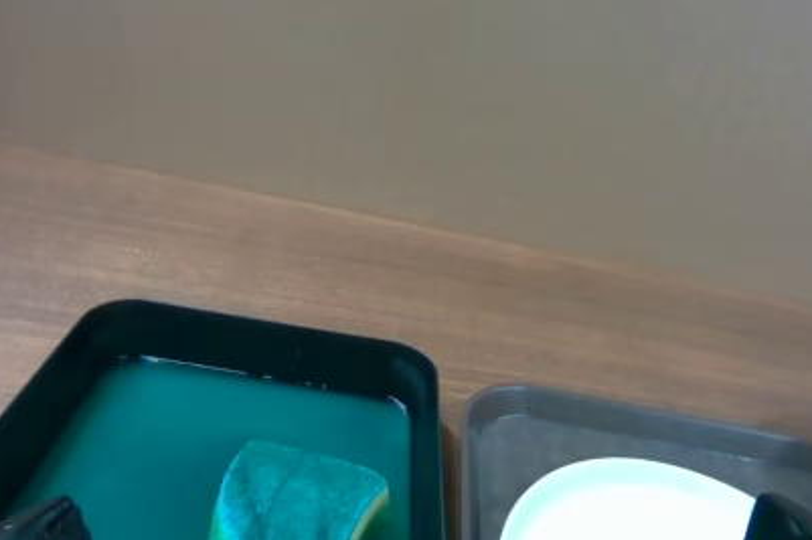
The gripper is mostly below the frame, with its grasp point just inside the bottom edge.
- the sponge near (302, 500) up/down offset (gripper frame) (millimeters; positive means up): -120
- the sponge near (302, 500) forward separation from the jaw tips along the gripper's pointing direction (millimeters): 134
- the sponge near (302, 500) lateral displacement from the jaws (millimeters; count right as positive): -47
